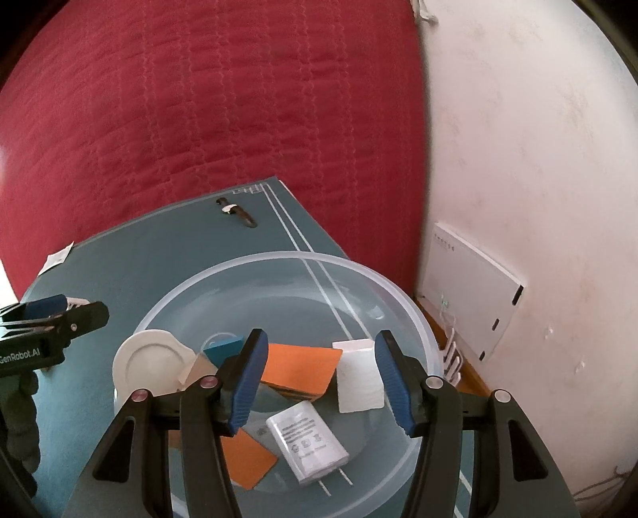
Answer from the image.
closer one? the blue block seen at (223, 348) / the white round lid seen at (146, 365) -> The white round lid is nearer.
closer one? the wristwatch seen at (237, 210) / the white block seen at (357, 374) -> The white block is nearer.
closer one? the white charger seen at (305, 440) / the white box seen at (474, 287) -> The white charger is nearer.
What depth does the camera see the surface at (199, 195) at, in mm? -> It's about 548 mm away.
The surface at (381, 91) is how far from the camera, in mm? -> Estimated at 539 mm.
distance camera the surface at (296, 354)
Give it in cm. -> Roughly 14.2 cm.
